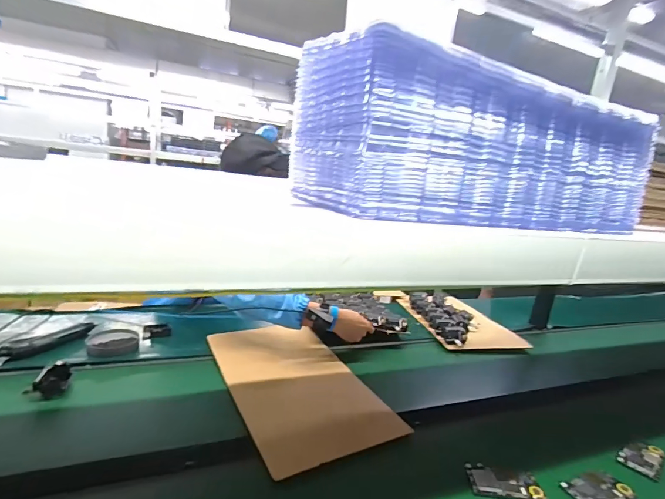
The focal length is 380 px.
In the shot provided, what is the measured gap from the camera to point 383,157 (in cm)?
30.6

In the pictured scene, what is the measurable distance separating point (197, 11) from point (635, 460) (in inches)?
50.27

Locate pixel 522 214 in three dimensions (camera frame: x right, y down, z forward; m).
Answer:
(0.192, -0.035, 0.379)

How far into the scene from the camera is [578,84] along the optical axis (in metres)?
1.30

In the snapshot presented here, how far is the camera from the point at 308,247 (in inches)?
36.16

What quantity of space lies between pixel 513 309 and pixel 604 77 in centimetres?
87.9

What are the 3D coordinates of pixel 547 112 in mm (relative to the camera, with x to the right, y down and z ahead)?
(211, -134, 367)

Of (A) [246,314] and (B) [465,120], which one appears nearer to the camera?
(B) [465,120]

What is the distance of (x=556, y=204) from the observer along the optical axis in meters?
0.40

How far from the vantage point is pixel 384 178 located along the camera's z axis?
31.1 cm

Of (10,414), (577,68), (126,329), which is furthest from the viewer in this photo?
(577,68)

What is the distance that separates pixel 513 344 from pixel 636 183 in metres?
0.87

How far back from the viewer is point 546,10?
4.279 feet

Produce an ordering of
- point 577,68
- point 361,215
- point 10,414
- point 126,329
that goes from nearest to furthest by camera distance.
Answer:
point 361,215
point 10,414
point 126,329
point 577,68

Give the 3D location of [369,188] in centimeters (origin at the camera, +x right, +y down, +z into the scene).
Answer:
(3.1, -5.0, 30.9)

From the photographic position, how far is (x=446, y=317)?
4.203 ft

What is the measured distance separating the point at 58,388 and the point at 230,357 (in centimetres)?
34.7

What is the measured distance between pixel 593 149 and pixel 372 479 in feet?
2.27

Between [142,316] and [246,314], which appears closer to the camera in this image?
[246,314]

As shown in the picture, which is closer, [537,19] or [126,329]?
[126,329]

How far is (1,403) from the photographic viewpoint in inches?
28.68

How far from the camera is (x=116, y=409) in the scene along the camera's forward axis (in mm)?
769

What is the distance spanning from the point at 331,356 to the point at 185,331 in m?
0.41
